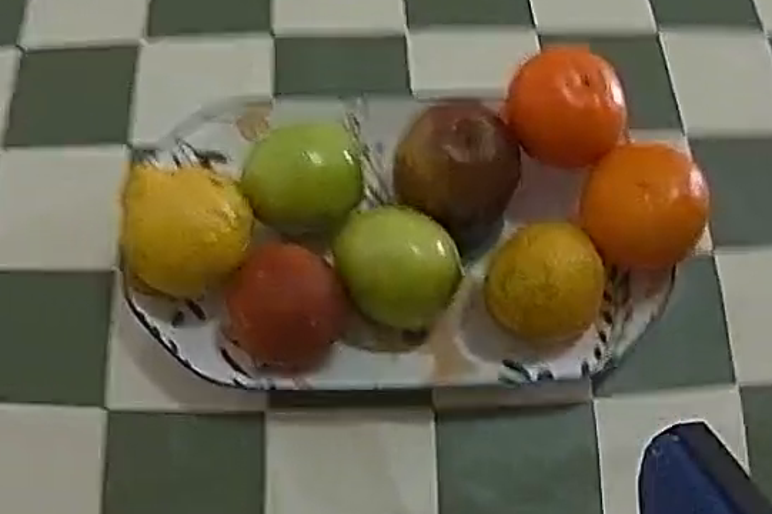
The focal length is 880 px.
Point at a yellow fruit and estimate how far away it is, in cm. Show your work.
Position in the image: (186, 223)
Endpoints: (183, 298), (189, 168)
Apparent size = √((189 − 183)² + (298 − 168)²) = 130 px
Real size ≈ 5.9 cm
Distance = focal length × real size / apparent size = 880 × 5.9 / 130 = 39.9 cm
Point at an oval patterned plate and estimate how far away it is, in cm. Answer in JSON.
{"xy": [464, 351], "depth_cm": 40.3}
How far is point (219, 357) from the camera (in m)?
0.405
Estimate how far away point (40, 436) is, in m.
0.410
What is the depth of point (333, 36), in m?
0.519
